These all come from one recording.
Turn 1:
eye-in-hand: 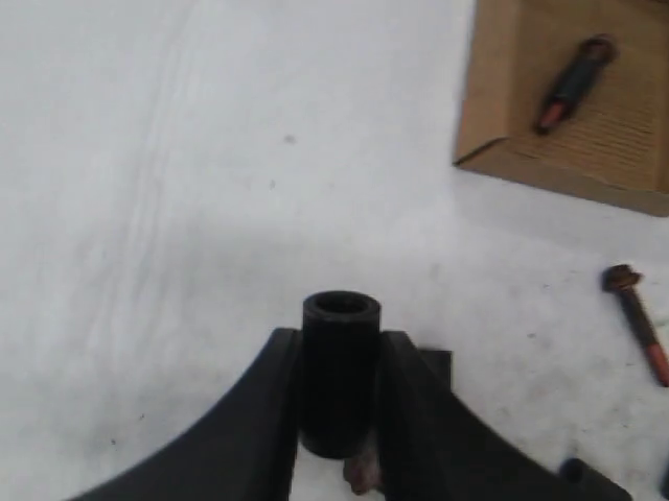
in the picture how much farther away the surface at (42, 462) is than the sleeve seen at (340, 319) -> 99 mm
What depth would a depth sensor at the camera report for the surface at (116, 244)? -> 223 mm
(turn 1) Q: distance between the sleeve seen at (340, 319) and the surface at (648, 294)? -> 271 mm
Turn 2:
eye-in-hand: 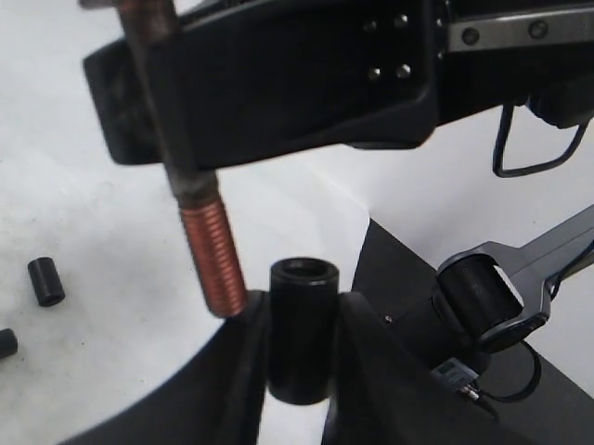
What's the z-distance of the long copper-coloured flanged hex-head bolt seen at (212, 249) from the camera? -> 90 mm
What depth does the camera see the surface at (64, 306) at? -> 346 mm
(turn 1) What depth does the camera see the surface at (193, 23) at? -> 247 mm
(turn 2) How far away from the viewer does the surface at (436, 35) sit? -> 113 mm
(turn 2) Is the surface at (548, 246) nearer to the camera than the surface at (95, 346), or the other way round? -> the surface at (95, 346)
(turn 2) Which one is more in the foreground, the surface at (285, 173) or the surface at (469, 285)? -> the surface at (469, 285)
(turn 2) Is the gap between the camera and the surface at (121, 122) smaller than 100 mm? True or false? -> true
